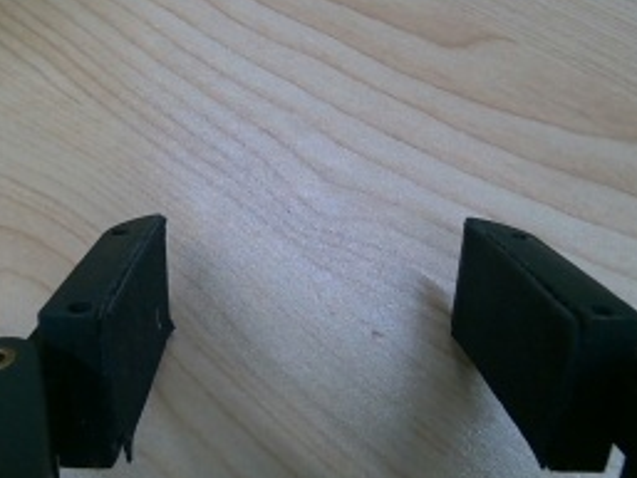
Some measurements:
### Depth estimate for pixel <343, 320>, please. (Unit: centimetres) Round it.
Roughly 11 centimetres from the viewpoint.

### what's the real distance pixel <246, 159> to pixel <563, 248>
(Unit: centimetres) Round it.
About 7 centimetres, straight-line.

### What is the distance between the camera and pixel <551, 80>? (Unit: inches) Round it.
About 6 inches.

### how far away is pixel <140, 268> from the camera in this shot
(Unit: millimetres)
Its depth is about 76 millimetres.

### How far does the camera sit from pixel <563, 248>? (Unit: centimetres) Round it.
Around 12 centimetres.

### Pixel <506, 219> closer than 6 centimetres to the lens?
No.

